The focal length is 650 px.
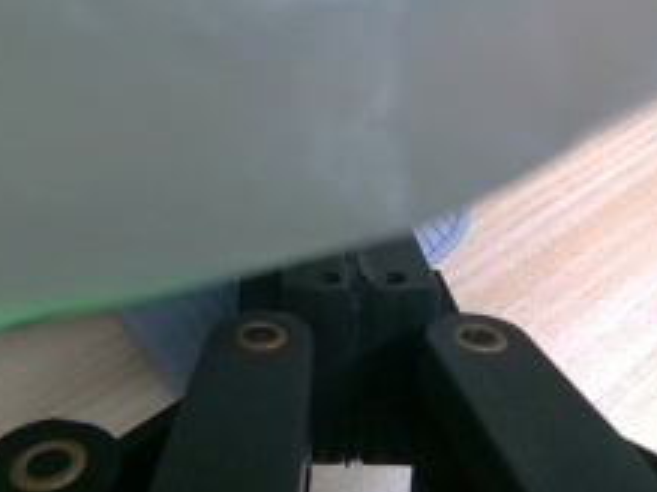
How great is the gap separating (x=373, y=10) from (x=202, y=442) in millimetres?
92

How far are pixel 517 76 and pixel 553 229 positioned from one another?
0.035 m

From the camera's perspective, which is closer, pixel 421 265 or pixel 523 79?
pixel 421 265

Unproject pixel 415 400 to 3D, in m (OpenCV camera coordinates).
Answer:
(0.010, 0.018, 0.078)

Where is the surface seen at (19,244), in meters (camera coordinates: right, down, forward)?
(-0.048, 0.000, 0.098)

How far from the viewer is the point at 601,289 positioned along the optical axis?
0.144 meters

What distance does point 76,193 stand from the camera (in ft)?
0.328

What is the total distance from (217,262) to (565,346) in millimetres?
74

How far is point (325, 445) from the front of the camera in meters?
0.080

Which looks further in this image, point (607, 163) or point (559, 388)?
point (607, 163)

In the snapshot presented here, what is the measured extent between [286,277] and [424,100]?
6.0 cm

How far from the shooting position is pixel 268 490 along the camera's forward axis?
0.164 ft

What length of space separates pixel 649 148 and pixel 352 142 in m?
0.091

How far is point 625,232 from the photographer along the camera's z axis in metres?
0.153

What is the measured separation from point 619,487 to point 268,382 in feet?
0.099

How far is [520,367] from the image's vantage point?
68 mm

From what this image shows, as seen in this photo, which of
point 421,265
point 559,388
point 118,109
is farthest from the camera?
point 118,109

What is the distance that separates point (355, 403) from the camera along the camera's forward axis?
0.263ft

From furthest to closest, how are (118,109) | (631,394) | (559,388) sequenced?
(631,394)
(118,109)
(559,388)

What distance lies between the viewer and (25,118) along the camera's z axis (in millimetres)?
101

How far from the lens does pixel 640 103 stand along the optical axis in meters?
0.167

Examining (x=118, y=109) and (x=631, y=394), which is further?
(x=631, y=394)

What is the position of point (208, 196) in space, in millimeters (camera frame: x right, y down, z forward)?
(-20, -8, 105)
